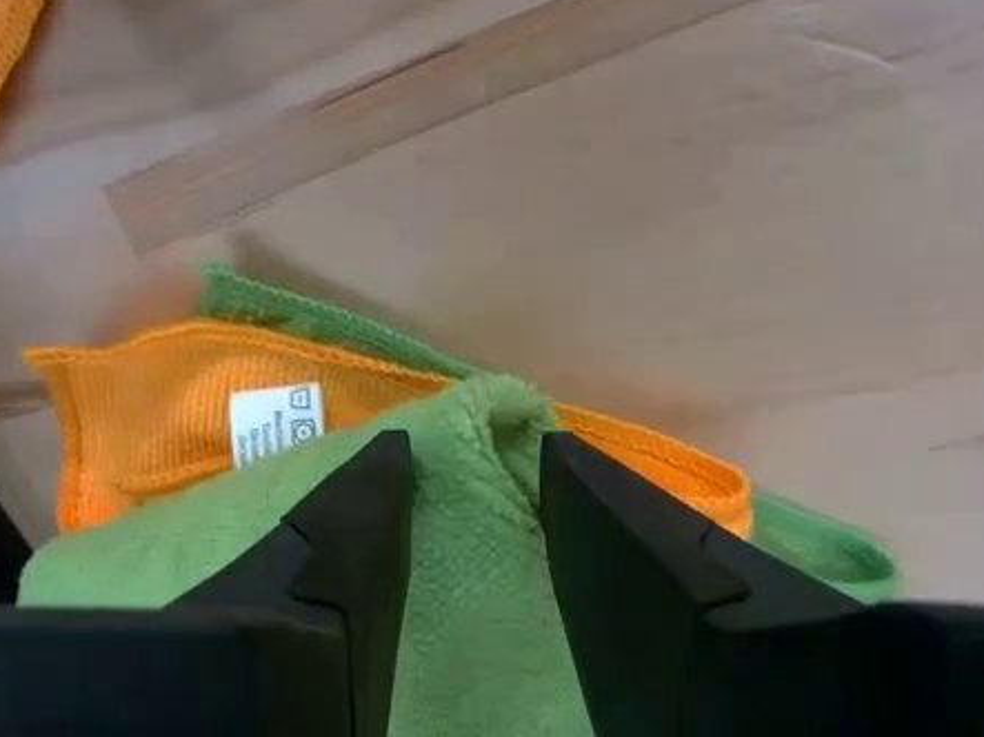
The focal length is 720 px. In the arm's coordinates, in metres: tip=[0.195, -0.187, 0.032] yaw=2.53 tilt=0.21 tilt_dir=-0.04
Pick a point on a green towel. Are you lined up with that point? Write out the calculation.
Green towel: at (476, 520)
Where the gripper would land: (484, 469)
Offset right in the image ≈ 0.000 m
Offset up in the image ≈ -0.004 m
Image right, in the arm's axes = (cos(yaw), sin(yaw)) = (cos(2.53), sin(2.53)) = (-0.819, 0.574)
Image up, in the arm's axes = (-sin(yaw), cos(yaw)) = (-0.574, -0.819)
Move = offset right × image right + offset up × image up = 0.000 × (-0.819, 0.574) + (-0.004) × (-0.574, -0.819) = (0.002, 0.003) m
New position = tip + move = (0.195, -0.187) + (0.002, 0.003) = (0.197, -0.184) m
Distance to move = √(0.002² + 0.003²) = 0.004 m
Lined up (within 0.02 m)? 0.004 < 0.02, so yes
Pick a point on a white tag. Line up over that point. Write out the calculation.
White tag: at (278, 420)
Where the gripper would land: (484, 469)
Offset right in the image ≈ -0.047 m
Offset up in the image ≈ -0.017 m, ignoring height (the point only appears above the landing spot because of the viewpoint)
Image right, in the arm's axes = (cos(yaw), sin(yaw)) = (cos(2.53), sin(2.53)) = (-0.819, 0.574)
Image up, in the arm's axes = (-sin(yaw), cos(yaw)) = (-0.574, -0.819)
Move = offset right × image right + offset up × image up = -0.047 × (-0.819, 0.574) + (-0.017) × (-0.574, -0.819) = (0.048, -0.013) m
New position = tip + move = (0.195, -0.187) + (0.048, -0.013) = (0.243, -0.200) m
Distance to move = √(0.048² + (-0.013)²) = 0.050 m
Lined up already (within 0.02 m)? 0.050 ≥ 0.02, so no
